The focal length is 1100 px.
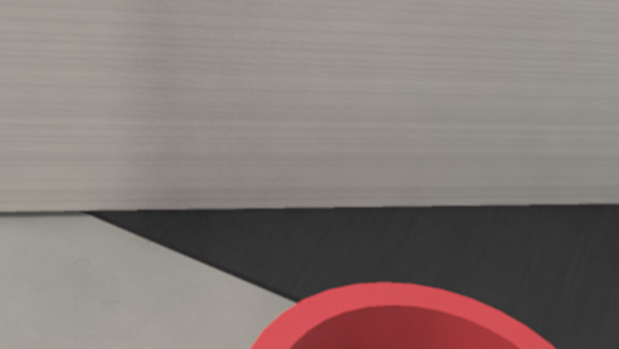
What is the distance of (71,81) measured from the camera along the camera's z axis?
0.328 meters

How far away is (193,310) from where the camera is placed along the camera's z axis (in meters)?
0.337

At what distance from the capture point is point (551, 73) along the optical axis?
0.371 m

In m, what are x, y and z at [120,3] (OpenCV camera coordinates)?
(-0.054, -0.049, 0.315)

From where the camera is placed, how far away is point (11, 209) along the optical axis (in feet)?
1.157

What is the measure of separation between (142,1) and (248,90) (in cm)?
4.6

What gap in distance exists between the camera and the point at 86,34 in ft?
1.047

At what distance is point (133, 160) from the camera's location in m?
0.352

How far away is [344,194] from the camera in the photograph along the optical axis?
0.383 meters

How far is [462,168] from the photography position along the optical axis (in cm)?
38.9

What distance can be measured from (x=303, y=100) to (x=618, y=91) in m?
0.114

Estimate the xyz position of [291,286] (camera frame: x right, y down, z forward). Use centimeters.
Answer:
(-0.6, 3.6, 35.0)

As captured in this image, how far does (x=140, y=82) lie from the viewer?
33.4cm

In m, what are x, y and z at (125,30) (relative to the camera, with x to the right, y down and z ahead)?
(-0.054, -0.042, 0.321)
